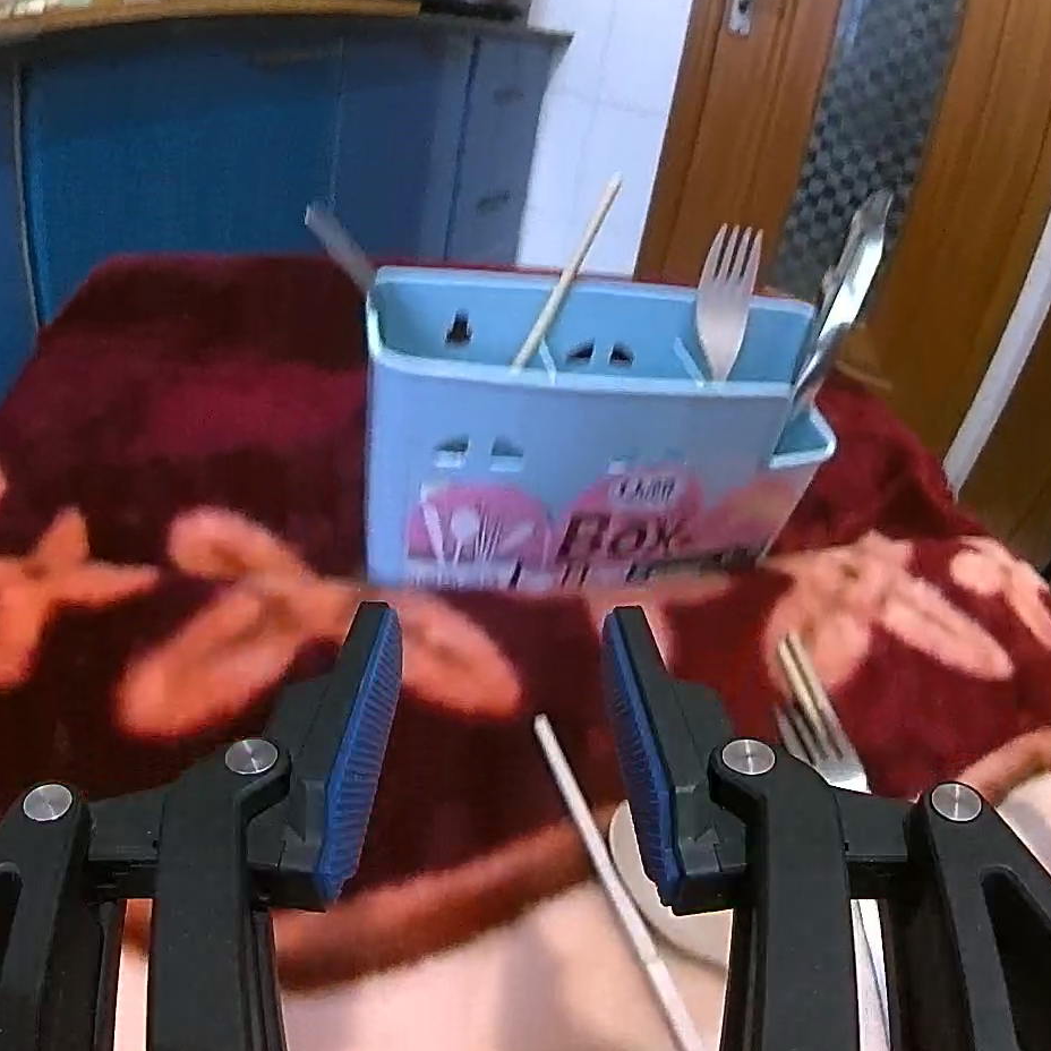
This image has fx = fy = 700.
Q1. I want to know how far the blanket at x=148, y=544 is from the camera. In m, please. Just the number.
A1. 0.276

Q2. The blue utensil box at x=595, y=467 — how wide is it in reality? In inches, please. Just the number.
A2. 4.8

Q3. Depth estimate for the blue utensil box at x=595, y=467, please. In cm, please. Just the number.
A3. 23.9

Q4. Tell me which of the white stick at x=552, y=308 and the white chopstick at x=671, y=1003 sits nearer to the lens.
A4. white chopstick

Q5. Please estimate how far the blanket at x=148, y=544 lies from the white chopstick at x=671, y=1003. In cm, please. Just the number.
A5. 26.6

